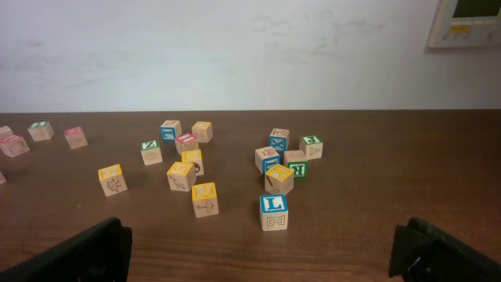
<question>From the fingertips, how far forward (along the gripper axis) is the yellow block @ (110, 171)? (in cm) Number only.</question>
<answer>25.3</answer>
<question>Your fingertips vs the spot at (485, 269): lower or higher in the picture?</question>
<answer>higher</answer>
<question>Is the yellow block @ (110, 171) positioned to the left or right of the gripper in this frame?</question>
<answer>left</answer>
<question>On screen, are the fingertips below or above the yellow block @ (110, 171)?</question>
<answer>below</answer>
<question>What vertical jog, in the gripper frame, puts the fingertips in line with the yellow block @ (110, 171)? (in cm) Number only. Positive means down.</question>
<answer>13.0</answer>
